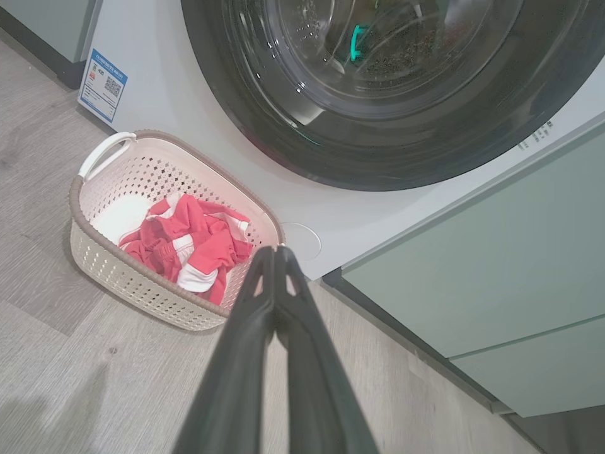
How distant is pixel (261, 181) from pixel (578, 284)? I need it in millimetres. Roughly 648 mm in a straight line.
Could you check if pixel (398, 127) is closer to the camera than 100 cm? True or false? True
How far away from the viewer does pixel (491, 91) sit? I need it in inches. Its depth is about 15.6 in.
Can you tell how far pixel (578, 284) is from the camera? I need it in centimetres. Its depth is about 60.8 cm.
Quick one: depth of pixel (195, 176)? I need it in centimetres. 54.6 cm from the camera.
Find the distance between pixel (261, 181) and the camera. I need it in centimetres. I'd say 58.6 cm.
